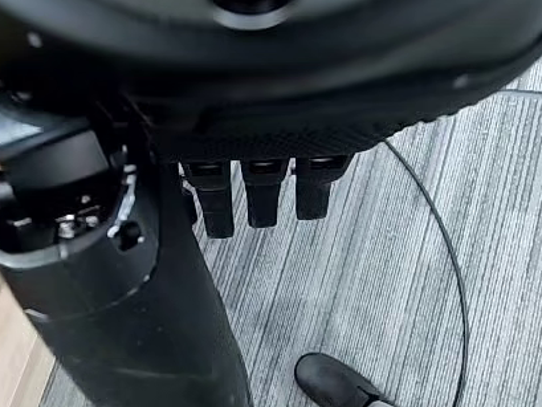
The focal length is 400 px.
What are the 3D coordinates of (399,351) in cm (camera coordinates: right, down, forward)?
(17.4, 20.4, 55.8)

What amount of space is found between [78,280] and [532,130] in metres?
0.711

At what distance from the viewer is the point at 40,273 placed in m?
0.062

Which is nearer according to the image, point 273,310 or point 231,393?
point 231,393

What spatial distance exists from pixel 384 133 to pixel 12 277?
0.222 ft

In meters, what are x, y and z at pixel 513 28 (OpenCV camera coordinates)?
(0.031, -0.022, 0.062)

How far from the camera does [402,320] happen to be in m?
0.573

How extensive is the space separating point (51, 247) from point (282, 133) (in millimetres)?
43

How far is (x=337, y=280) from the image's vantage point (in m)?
0.607

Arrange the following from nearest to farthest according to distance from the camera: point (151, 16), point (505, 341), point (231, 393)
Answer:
point (151, 16), point (231, 393), point (505, 341)

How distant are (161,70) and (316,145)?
0.031m

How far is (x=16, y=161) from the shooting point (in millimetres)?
60

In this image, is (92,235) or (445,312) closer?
(92,235)

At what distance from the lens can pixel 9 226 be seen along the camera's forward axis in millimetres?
67

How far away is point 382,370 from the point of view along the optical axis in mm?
552

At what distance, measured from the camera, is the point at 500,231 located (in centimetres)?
59.9

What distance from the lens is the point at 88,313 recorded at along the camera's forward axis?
2.66 inches

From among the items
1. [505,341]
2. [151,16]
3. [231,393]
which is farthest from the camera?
[505,341]

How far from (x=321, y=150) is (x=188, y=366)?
54 millimetres

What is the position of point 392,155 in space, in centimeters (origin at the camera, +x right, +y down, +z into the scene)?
(18.2, -6.9, 66.9)

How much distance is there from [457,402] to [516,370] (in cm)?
8.1

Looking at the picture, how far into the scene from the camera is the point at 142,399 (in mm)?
84

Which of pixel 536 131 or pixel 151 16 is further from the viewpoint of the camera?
pixel 536 131
